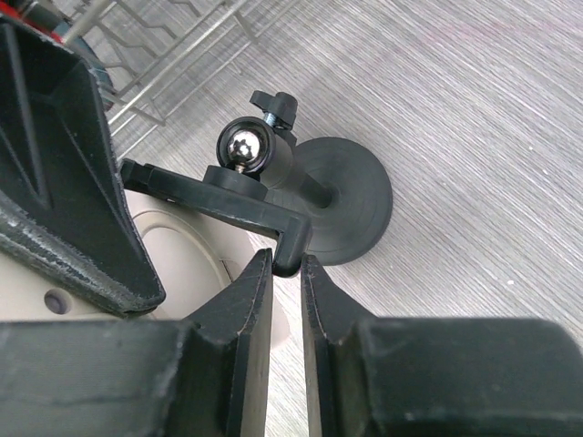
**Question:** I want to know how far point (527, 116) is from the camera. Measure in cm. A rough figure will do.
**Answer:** 28 centimetres

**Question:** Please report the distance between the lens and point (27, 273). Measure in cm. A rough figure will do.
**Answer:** 8 centimetres

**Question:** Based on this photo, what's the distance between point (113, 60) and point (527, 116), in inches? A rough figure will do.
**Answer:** 16 inches

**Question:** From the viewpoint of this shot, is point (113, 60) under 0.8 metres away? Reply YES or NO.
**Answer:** YES

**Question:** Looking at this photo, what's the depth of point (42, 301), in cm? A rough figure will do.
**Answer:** 8 centimetres

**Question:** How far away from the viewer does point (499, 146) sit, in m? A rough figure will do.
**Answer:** 0.29 metres

